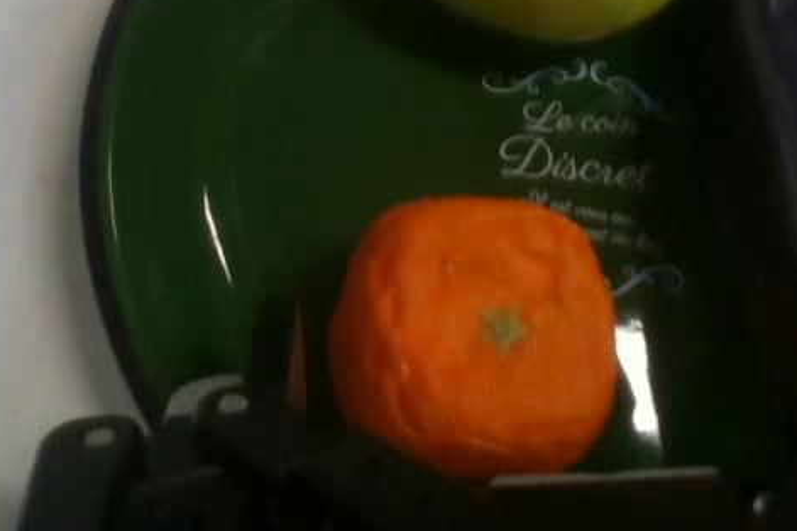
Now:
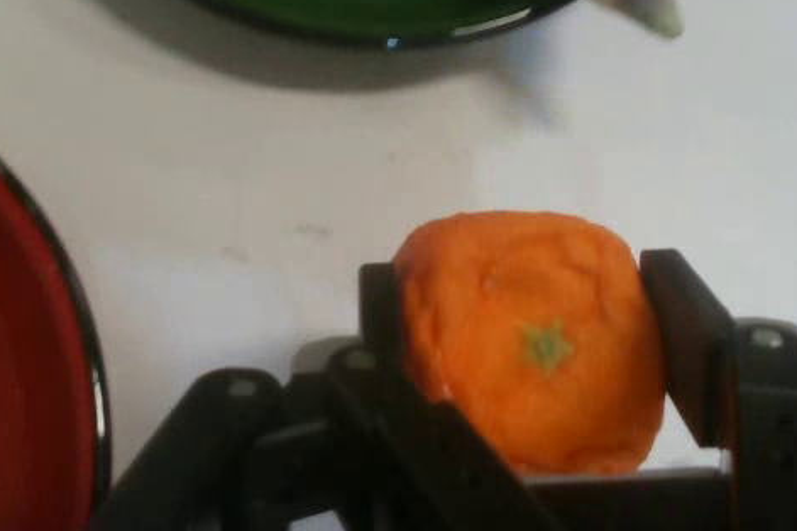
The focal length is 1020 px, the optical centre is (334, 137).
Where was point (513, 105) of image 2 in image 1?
out of view
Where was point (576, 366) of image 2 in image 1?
moved
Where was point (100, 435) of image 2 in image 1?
out of view
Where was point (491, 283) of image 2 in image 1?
moved
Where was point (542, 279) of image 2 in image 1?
moved
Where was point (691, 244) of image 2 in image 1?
out of view
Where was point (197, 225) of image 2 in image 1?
out of view
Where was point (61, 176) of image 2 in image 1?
out of view
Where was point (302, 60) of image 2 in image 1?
out of view
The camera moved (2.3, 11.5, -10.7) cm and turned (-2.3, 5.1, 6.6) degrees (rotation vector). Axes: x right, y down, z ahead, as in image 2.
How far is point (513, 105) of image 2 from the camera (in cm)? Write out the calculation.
In image 1: out of view, so can't triangulate
Estimated depth ≈ 33.6 cm
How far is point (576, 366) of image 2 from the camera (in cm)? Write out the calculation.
In image 1: it moved, so can't triangulate
Estimated depth ≈ 16.0 cm
